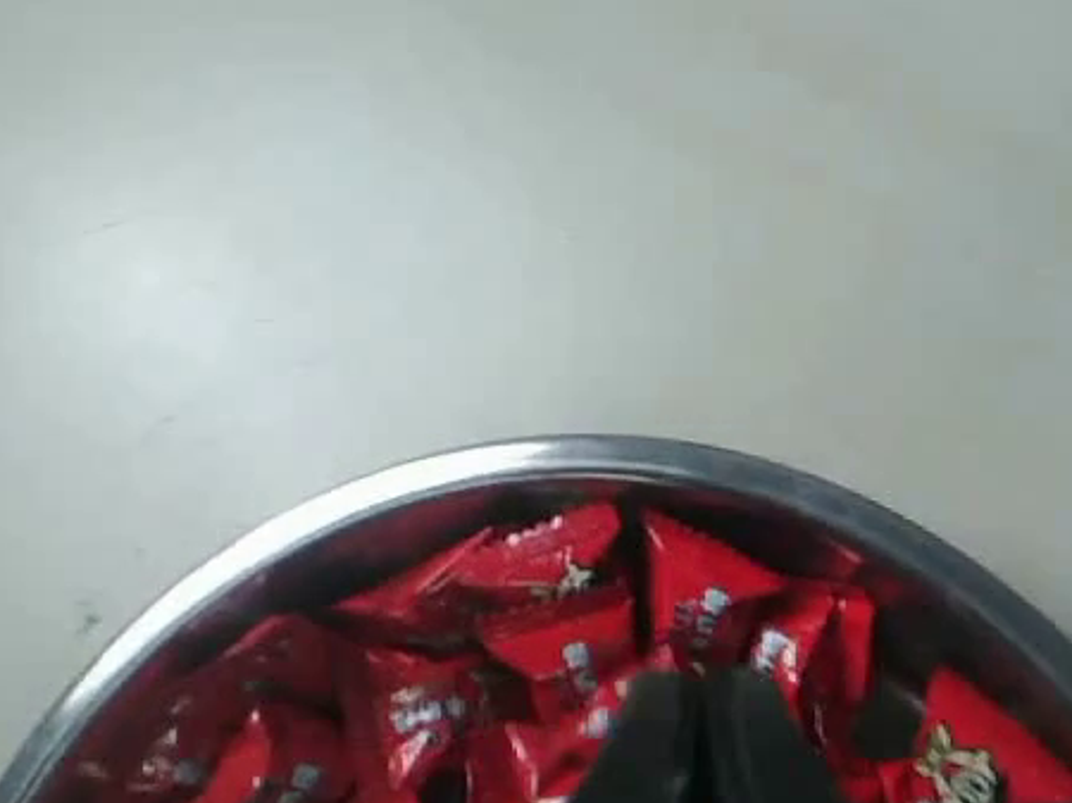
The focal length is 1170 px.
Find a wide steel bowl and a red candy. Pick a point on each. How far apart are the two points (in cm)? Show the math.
Wide steel bowl: at (365, 527), depth: about 21.7 cm
Red candy: at (703, 584), depth: about 20.8 cm
Gap in the image plane: about 6.3 cm
Depth gap = 21.7 - 20.8 = 0.9 cm
Straight-line distance = sqrt(gap in the image plane^2 + depth gap^2) = sqrt(6.3^2 + 0.9^2) = 6.4 cm
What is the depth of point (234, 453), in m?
0.267
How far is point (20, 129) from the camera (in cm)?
30.4
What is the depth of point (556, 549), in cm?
21.1
